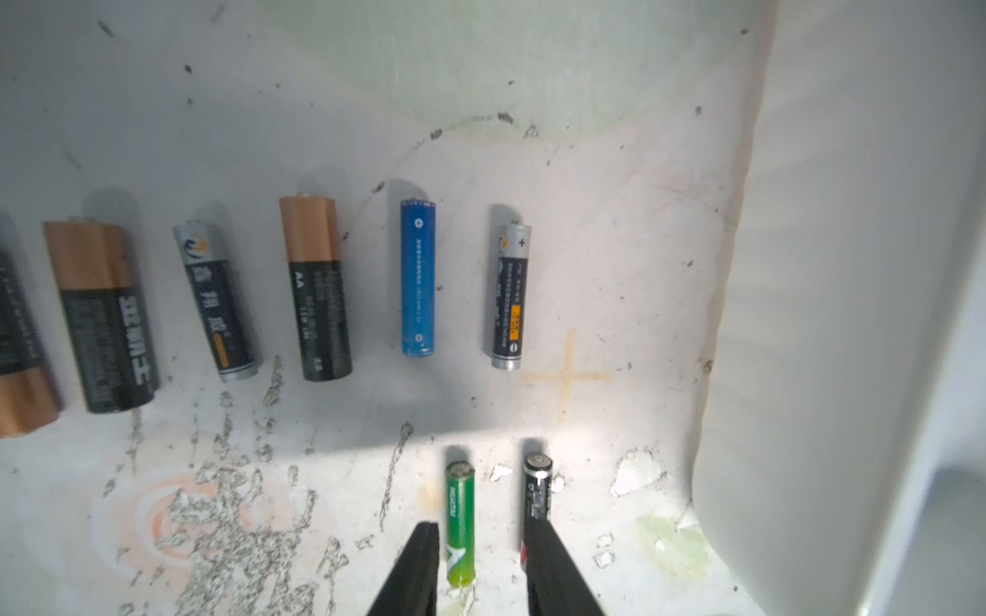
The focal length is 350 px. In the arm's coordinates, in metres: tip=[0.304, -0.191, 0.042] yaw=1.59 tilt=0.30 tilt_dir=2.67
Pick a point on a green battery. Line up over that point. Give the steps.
Green battery: at (460, 473)
Spot straight below the gripper: (473, 454)
Gap right in the image ≈ -0.005 m
Gap up in the image ≈ -0.003 m
Image right, in the arm's axes = (cos(yaw), sin(yaw)) = (cos(1.59), sin(1.59)) = (-0.019, 1.000)
Image up, in the arm's axes = (-sin(yaw), cos(yaw)) = (-1.000, -0.019)
Move = gap right × image right + gap up × image up = -0.005 × (-0.019, 1.000) + (-0.003) × (-1.000, -0.019) = (0.003, -0.005) m
Target = tip + move = (0.304, -0.191) + (0.003, -0.005) = (0.307, -0.196) m
Length of the move = √(0.003² + (-0.005)²) = 0.006 m
Lined up already (within 0.02 m)? 0.006 < 0.02, so yes
